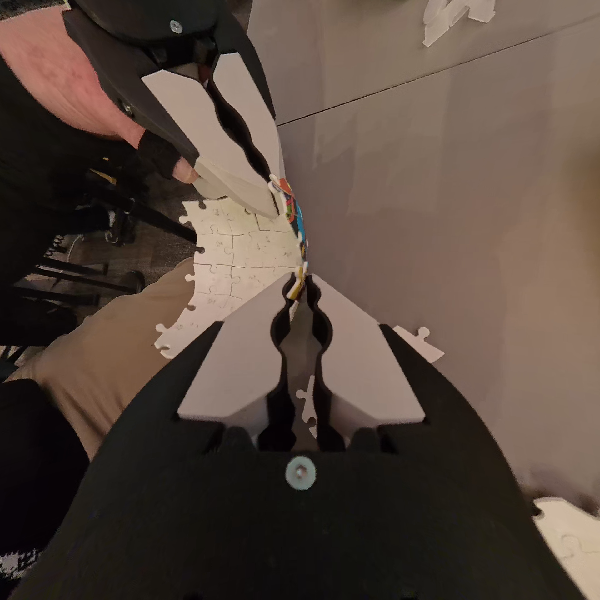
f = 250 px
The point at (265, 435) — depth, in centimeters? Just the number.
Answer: 17.0
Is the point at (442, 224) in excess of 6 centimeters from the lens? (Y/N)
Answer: Y
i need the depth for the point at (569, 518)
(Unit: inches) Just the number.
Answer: 3.9
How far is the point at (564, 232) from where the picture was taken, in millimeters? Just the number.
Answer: 121
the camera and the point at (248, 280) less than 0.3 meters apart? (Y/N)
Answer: Y
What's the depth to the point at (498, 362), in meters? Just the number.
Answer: 0.123
